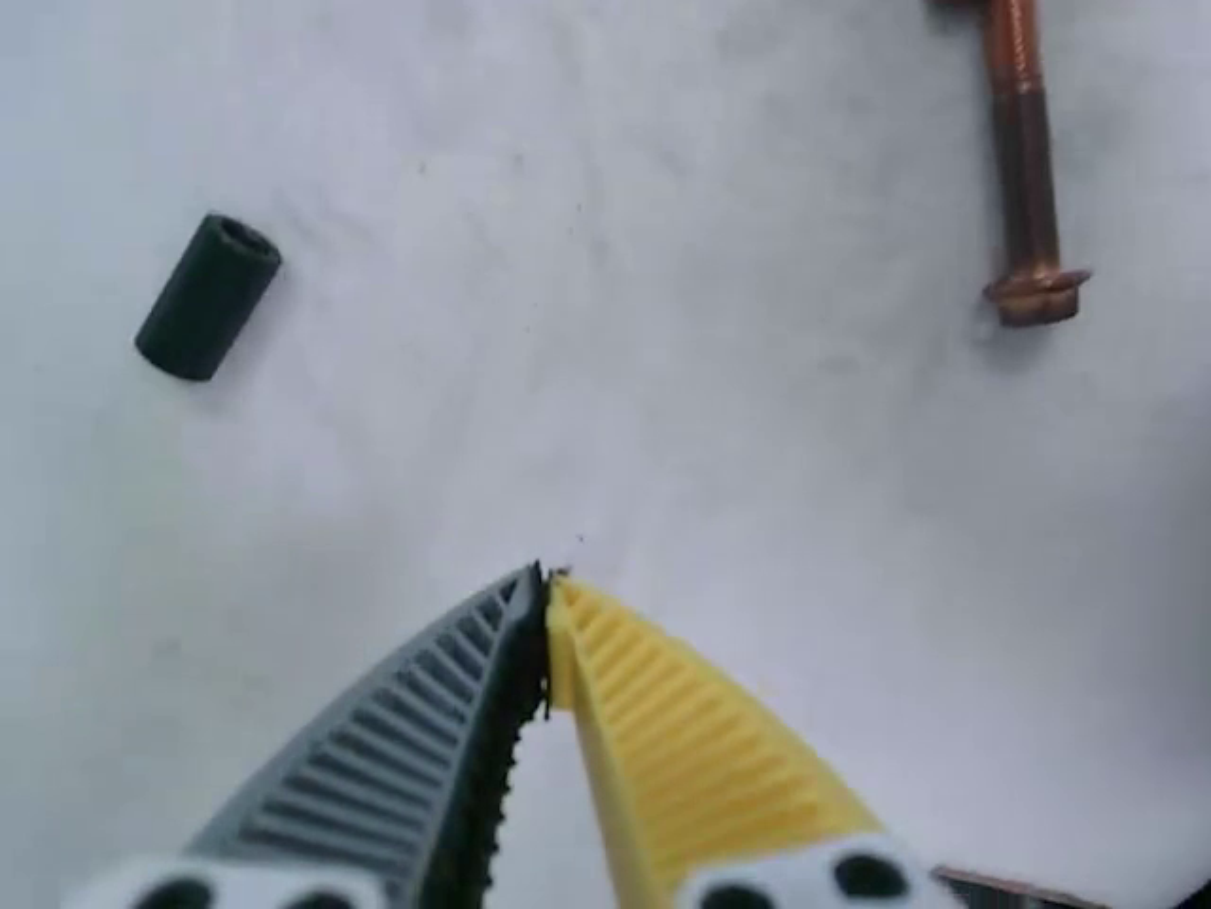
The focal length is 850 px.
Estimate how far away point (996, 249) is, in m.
0.194
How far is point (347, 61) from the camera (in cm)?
20.9
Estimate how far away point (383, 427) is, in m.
0.225
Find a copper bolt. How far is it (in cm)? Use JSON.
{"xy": [1020, 161], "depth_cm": 18.2}
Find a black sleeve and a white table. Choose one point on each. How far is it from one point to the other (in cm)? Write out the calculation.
Black sleeve: at (205, 298), depth ≈ 20.7 cm
White table: at (625, 377), depth ≈ 21.3 cm
Offset in the image plane ≈ 10.3 cm
Depth offset = 21.3 − 20.7 = 0.6 cm
Distance = √(offset in the image plane² + depth offset²) = √(10.3² + 0.6²) = 10.3 cm
